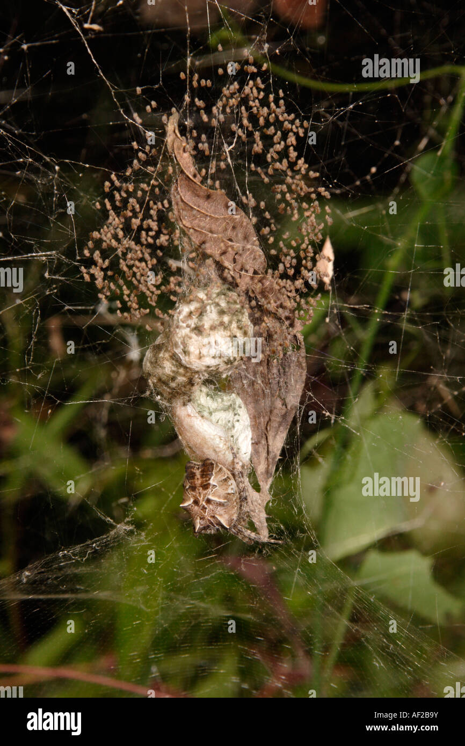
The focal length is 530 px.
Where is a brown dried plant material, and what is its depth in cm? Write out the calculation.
Position in the image: (219, 288)
Edges: (208, 82), (231, 530)
Size in the image = √((231 − 208)² + (530 − 82)²) = 449 px
Real size ≈ 7.6 cm
Distance = focal length × real size ÷ size in the image = 530 × 7.6 ÷ 449 = 9.0 cm
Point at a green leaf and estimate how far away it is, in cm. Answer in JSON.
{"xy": [434, 175], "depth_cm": 9.4}
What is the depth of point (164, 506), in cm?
10.1
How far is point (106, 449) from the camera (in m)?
0.102
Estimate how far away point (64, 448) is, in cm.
10.1
